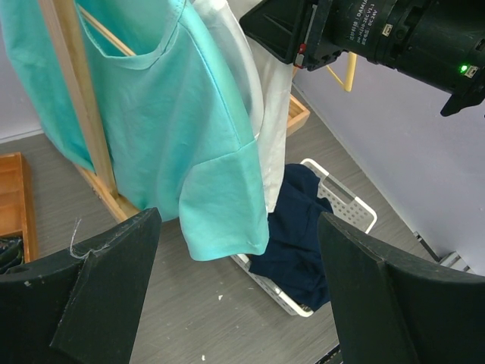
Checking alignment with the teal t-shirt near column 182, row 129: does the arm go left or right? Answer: Left.
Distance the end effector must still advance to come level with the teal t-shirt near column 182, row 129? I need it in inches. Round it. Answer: 6 inches.
